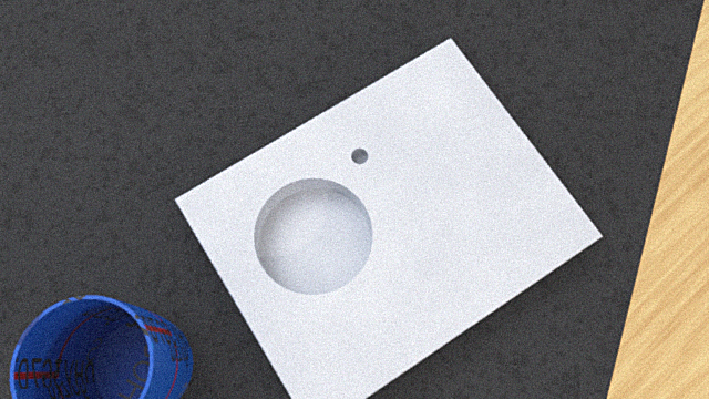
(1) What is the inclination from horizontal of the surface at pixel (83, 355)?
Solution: About 86 degrees.
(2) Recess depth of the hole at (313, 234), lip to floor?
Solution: About 1.7 cm.
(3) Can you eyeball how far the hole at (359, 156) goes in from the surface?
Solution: About 0.8 cm.
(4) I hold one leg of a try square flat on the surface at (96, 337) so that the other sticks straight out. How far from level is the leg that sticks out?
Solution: About 4 degrees.
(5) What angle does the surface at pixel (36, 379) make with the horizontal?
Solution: About 90 degrees.
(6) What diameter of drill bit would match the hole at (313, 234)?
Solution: About 5.0 cm.
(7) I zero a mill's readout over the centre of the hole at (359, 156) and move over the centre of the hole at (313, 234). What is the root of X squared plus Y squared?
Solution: About 4.0 cm.
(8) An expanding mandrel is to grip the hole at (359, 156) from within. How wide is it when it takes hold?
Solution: About 0.8 cm.
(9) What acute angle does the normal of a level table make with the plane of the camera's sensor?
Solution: About 74 degrees.
